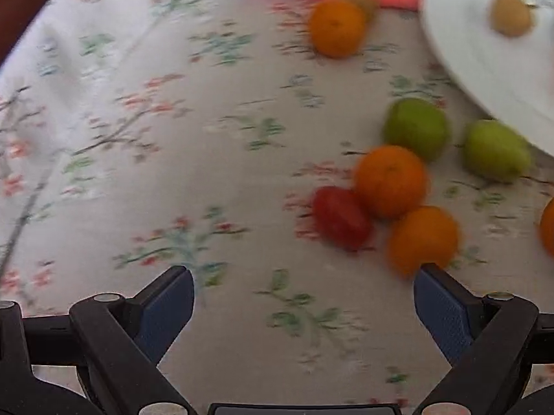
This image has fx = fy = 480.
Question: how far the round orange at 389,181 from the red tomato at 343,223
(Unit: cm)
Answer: 2.6 cm

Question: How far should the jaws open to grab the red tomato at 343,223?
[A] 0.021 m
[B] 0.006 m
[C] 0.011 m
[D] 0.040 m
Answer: [A] 0.021 m

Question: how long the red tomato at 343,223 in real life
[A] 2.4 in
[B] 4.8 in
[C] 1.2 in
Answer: [C] 1.2 in

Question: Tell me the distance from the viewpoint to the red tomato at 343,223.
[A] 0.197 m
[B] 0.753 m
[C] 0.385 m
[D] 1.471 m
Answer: [A] 0.197 m

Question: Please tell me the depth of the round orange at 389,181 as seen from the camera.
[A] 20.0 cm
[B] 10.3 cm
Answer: [A] 20.0 cm

